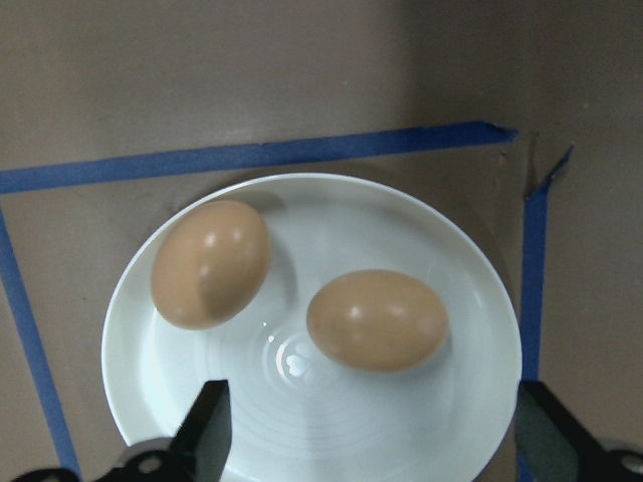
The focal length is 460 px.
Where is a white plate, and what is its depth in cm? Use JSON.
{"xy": [472, 401], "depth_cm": 21.7}
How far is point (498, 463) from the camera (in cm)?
23.6
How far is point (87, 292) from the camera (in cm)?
21.3
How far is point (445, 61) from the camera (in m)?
0.182
